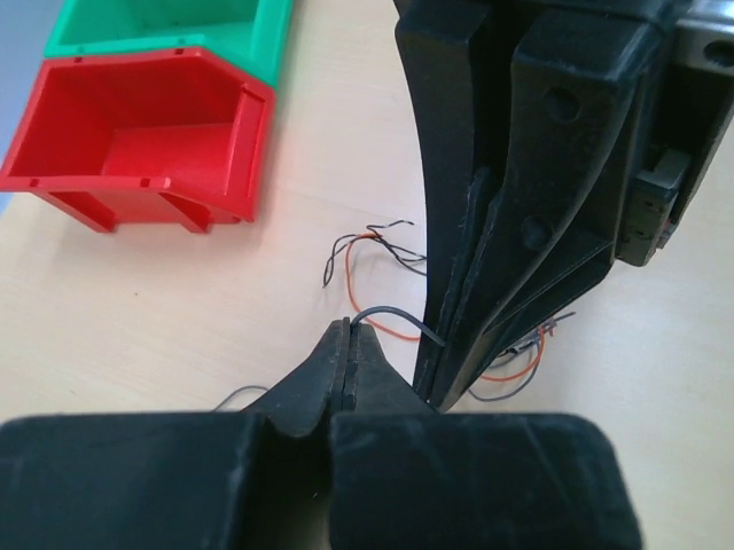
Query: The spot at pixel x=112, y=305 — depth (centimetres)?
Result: 36.4 cm.
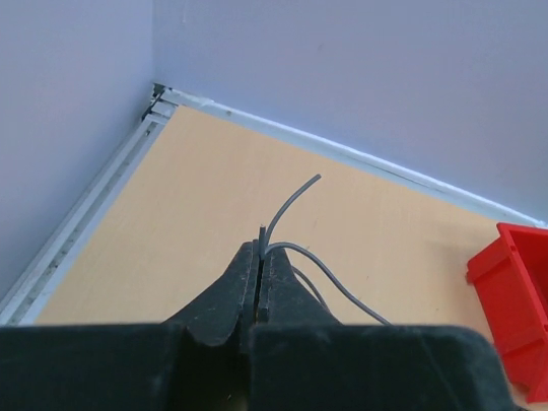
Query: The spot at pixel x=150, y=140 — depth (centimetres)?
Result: 50.5 cm.
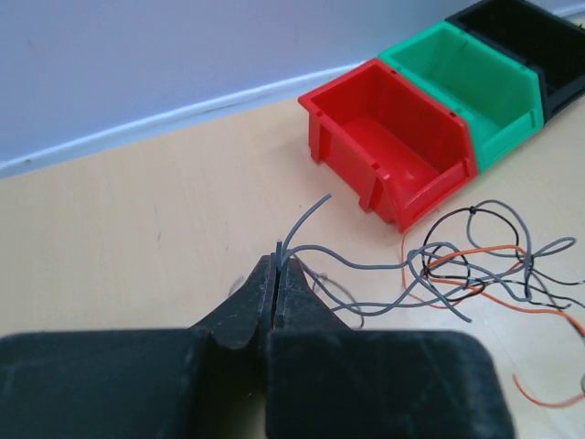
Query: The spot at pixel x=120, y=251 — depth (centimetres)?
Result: 39.5 cm.
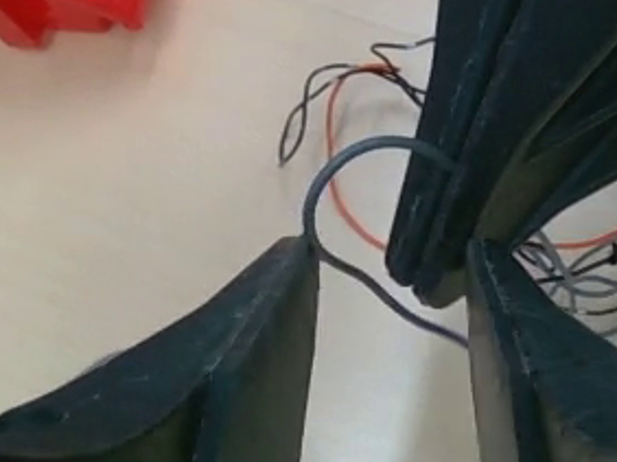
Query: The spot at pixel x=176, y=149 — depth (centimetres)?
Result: 34.0 cm.
